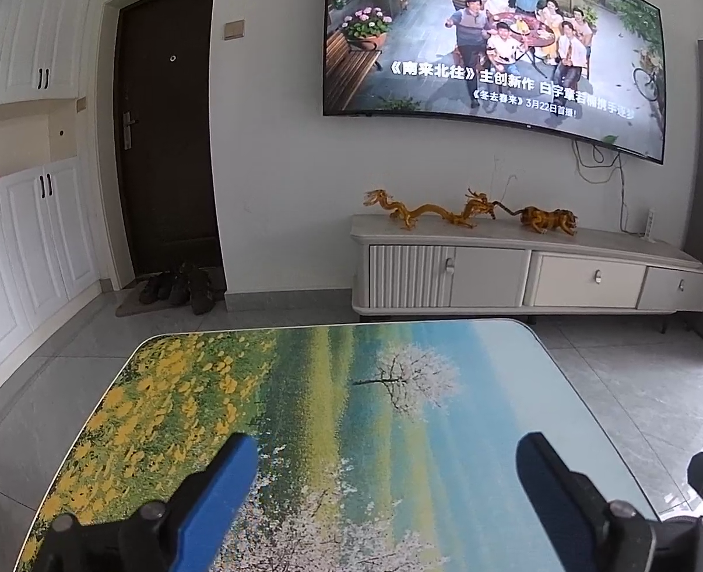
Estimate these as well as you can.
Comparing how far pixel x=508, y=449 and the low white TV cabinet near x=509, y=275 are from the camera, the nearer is pixel x=508, y=449.
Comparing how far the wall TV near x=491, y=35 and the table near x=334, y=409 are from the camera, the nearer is the table.
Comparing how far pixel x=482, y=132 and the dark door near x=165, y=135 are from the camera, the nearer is pixel x=482, y=132.
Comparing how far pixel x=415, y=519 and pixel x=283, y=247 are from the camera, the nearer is pixel x=415, y=519.
